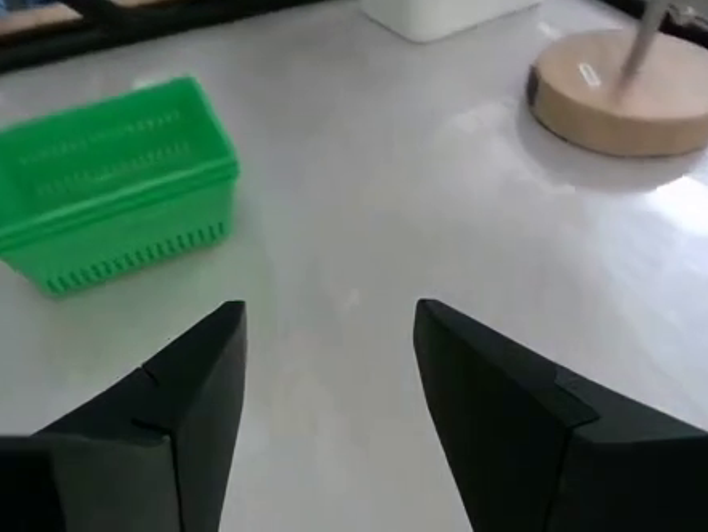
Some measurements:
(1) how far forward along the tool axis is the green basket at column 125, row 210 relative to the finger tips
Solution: 186 mm
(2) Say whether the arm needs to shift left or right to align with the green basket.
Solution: Left
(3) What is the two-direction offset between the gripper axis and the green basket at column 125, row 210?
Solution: Left: 108 mm, down: 30 mm
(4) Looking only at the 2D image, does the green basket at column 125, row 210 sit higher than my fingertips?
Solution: Yes
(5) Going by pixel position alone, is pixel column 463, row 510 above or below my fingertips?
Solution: Below
